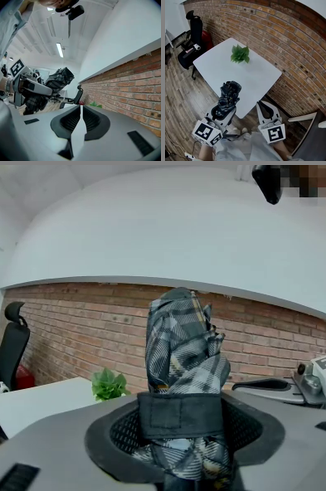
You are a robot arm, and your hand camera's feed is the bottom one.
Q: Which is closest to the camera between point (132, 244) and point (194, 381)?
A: Point (194, 381), I think.
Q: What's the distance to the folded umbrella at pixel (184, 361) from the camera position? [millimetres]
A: The depth is 93 mm.
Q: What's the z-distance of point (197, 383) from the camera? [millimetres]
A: Roughly 78 mm from the viewpoint.
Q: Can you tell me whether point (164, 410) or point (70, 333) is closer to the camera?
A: The closer one is point (164, 410).
